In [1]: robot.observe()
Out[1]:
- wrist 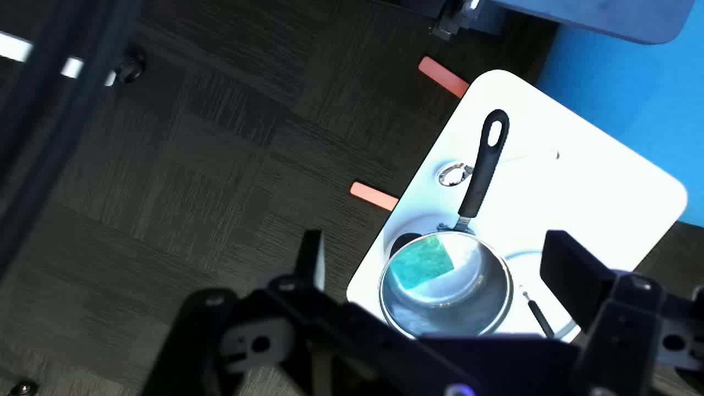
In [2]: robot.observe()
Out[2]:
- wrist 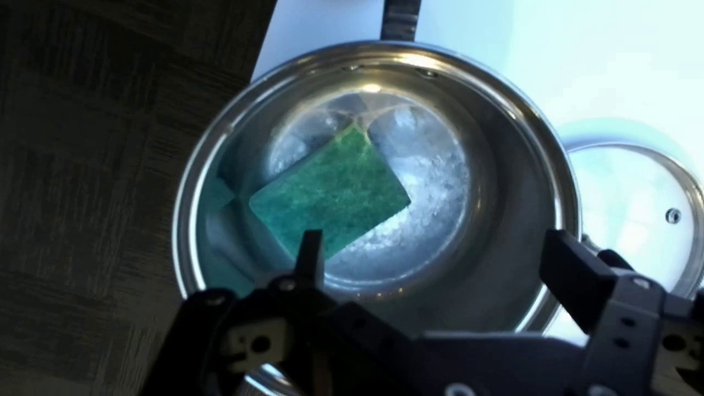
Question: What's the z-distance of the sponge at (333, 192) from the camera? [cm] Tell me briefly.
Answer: Roughly 25.0 centimeters.

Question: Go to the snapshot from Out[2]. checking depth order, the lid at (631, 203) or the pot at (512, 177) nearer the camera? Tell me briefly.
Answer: That would be the pot.

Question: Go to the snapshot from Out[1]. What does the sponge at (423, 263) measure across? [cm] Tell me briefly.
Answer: Around 8.7 centimeters, I'd say.

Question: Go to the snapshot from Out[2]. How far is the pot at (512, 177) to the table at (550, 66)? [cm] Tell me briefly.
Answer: I get 8.4 centimeters.

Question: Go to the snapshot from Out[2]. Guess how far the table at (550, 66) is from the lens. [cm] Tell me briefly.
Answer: 25.2 centimeters from the camera.

